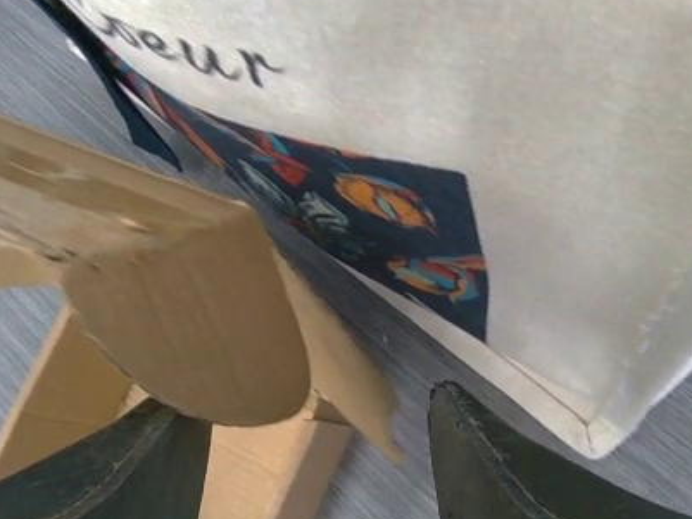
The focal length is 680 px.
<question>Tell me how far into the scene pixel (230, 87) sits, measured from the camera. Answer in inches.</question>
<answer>5.1 in.</answer>
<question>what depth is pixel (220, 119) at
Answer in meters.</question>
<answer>0.149 m.</answer>
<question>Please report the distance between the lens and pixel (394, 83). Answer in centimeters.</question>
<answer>10.5 cm.</answer>
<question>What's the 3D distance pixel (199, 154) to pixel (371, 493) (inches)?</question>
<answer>7.1 in.</answer>
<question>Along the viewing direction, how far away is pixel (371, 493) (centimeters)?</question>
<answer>27.1 cm.</answer>
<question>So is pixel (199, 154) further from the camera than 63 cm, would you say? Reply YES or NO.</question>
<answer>NO.</answer>
